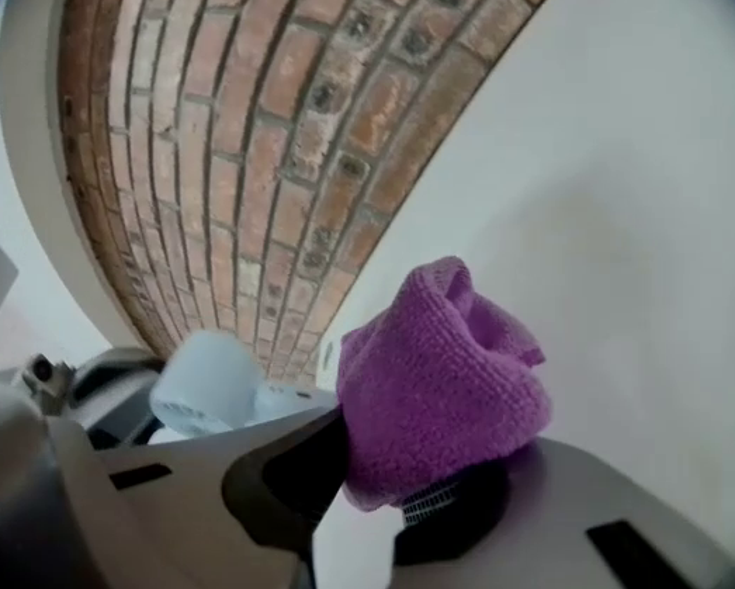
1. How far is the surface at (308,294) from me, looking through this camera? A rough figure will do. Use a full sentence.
Along the camera's viewing axis, the surface at (308,294) is 45 centimeters out.
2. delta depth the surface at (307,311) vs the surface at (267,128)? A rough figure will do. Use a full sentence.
The depth gap between the surface at (267,128) and the farther surface at (307,311) is 27 centimeters.
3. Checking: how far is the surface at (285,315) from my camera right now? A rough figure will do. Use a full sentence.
In this image, the depth of the surface at (285,315) is roughly 51 centimeters.
